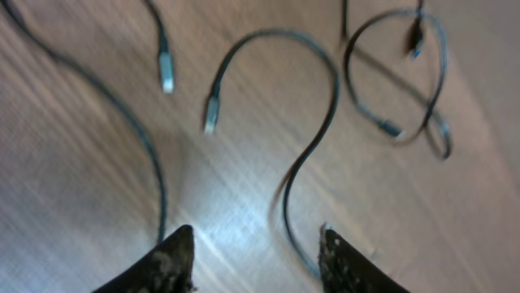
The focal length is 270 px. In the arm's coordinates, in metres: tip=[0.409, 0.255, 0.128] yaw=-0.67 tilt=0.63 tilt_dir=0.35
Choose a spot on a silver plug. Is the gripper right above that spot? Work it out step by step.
Silver plug: at (165, 56)
Where the gripper would land: (200, 197)
Error right in the picture ≈ -0.032 m
Error up in the picture ≈ 0.114 m
Picture right, in the arm's axes = (cos(yaw), sin(yaw)) = (cos(-0.67), sin(-0.67)) = (0.784, -0.621)
Picture up, in the arm's axes = (-sin(yaw), cos(yaw)) = (0.621, 0.784)
Move = error right × picture right + error up × picture up = -0.032 × (0.784, -0.621) + 0.114 × (0.621, 0.784) = (0.046, 0.109) m
Goal = tip + move = (0.409, 0.255) + (0.046, 0.109) = (0.455, 0.364) m
Length of the move = √(0.046² + 0.109²) = 0.118 m
Lined up (within 0.02 m)? 0.118 ≥ 0.02, so no
